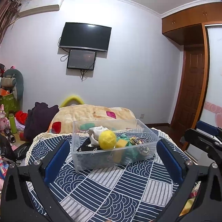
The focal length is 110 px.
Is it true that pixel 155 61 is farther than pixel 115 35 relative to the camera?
Yes

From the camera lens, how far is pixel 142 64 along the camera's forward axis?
1.66m

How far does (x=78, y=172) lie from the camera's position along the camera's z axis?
0.23m

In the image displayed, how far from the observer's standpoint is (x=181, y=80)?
1924mm

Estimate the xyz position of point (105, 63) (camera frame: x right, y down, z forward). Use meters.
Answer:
(-0.085, -0.729, 1.496)

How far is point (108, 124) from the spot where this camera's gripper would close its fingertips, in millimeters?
271

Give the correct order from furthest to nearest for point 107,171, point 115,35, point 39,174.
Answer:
point 115,35 → point 107,171 → point 39,174

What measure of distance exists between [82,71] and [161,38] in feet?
5.59

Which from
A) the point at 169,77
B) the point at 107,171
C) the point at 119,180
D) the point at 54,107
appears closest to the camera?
the point at 119,180

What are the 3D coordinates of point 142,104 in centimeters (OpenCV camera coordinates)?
(60.1, -11.6, 194.2)

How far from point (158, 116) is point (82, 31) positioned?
220.3 cm

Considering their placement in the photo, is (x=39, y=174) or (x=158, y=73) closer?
(x=39, y=174)

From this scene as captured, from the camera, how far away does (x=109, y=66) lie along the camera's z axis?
1.53 metres

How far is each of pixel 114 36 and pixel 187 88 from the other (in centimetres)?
177.4

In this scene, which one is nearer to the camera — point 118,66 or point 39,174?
point 39,174

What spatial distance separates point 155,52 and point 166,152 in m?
2.09

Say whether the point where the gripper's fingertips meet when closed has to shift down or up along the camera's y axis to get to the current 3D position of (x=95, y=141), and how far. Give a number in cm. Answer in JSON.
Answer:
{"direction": "down", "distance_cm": 4.1}

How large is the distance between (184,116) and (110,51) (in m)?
1.93

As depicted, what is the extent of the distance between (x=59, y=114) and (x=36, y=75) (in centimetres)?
107.3

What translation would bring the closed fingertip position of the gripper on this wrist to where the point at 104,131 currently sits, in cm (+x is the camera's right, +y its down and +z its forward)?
(-1.8, 1.5, 11.4)

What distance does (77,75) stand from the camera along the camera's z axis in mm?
1446

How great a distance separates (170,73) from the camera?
1891 millimetres

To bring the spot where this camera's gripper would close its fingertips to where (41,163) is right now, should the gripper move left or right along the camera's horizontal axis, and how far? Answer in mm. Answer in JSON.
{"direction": "left", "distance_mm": 56}

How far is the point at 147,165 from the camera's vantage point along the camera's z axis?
273 millimetres

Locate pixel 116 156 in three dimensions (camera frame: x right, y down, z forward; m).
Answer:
(0.013, 0.115, 0.249)

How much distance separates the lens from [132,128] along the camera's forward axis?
43.9cm

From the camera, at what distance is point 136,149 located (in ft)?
0.85
